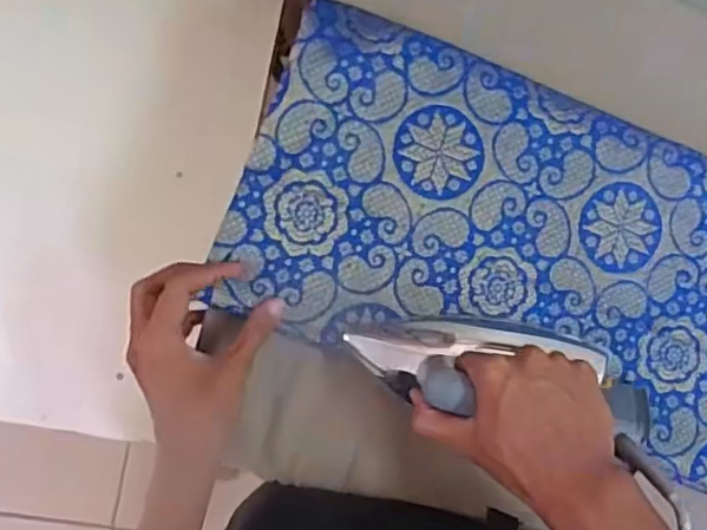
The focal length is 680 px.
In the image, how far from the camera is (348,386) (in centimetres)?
52.9

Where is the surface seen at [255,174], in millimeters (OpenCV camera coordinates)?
(-66, -65, 519)

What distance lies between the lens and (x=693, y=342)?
508 millimetres

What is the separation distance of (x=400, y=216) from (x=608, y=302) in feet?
0.585

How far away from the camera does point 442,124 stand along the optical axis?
0.518 metres

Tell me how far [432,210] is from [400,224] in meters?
0.027

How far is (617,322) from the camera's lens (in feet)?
1.678

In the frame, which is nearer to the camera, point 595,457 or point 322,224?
point 595,457

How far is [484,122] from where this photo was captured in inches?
20.26

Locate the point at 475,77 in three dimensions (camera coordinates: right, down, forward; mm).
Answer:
(95, -141, 515)

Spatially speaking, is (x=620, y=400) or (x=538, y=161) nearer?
(x=620, y=400)

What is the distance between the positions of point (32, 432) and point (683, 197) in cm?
147.0

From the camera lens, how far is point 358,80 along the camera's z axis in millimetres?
516

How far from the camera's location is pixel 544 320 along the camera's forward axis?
1.689 ft

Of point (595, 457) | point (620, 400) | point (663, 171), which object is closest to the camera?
point (595, 457)

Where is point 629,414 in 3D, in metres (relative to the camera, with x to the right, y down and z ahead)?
(0.195, 0.105, 0.442)

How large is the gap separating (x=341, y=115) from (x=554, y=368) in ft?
0.806

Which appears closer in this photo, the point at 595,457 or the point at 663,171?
the point at 595,457

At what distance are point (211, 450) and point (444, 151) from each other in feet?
0.889

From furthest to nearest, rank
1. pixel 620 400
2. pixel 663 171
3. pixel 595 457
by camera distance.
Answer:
pixel 663 171 > pixel 620 400 > pixel 595 457

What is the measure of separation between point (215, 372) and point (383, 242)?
0.153m

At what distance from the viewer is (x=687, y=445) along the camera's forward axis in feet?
1.639

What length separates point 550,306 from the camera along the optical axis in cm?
51.3
